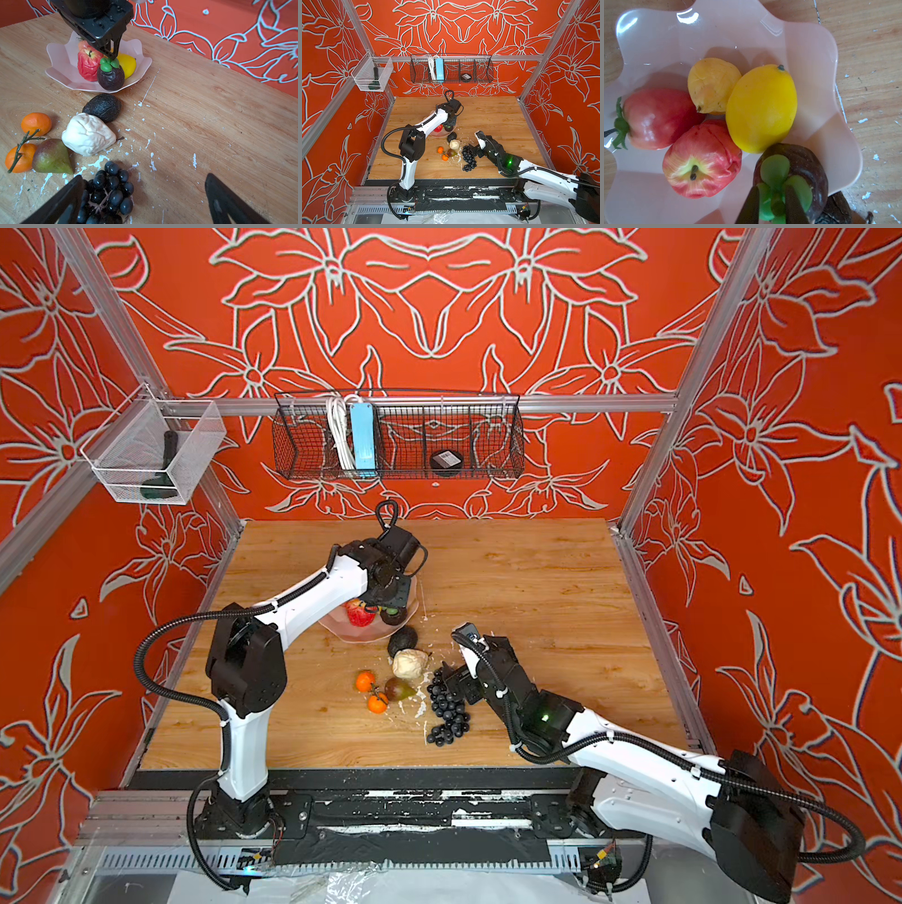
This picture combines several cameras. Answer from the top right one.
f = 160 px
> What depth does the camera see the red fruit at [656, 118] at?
approx. 0.155m
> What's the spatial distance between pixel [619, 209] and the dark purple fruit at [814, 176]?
approx. 0.193m
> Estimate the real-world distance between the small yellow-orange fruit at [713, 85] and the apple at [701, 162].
approx. 0.064m
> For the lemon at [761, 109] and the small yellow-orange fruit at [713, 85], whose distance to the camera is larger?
the small yellow-orange fruit
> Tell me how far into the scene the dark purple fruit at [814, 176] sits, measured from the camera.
approx. 0.099m
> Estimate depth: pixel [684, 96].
approx. 0.171m
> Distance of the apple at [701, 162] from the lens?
approx. 0.138m
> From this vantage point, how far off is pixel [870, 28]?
approx. 0.160m
